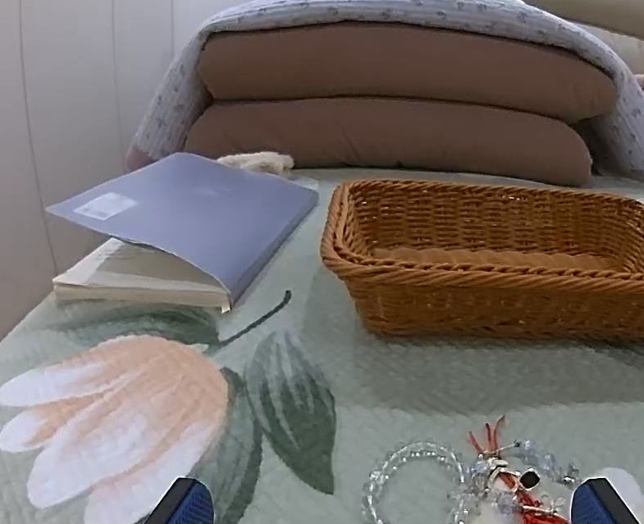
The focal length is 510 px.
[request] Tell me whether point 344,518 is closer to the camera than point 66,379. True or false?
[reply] True.
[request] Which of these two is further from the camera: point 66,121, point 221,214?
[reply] point 66,121
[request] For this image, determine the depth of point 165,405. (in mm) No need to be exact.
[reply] 278
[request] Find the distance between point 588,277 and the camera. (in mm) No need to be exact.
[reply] 270
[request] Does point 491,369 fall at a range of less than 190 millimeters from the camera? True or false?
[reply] False.
